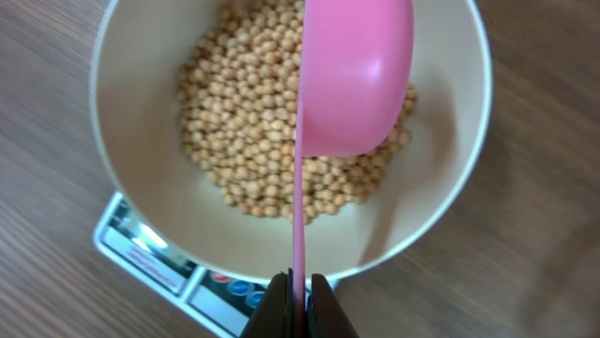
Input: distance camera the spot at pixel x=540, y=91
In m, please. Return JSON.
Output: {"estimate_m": 0.242}
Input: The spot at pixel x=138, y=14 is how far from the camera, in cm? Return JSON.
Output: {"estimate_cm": 17.0}
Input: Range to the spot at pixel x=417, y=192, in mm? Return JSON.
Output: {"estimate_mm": 169}
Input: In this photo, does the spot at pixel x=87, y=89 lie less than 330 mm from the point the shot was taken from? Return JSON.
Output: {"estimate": true}
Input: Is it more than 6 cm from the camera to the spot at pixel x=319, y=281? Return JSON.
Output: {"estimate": true}
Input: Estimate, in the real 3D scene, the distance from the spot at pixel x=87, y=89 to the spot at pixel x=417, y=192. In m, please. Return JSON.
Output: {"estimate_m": 0.242}
